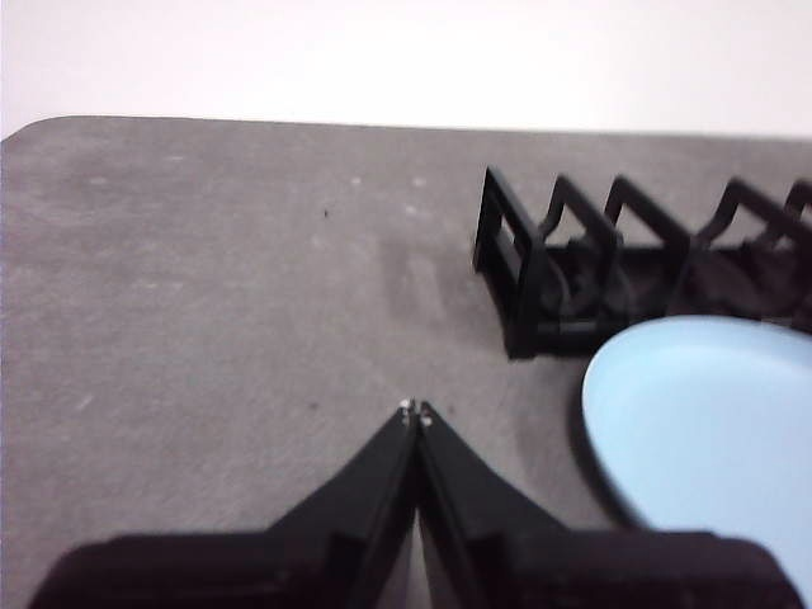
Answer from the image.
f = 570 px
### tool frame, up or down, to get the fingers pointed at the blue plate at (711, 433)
It's down.

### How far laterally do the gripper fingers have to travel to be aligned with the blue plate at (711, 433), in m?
Around 0.162 metres right.

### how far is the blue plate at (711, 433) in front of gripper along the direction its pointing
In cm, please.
About 15.8 centimetres along the axis.

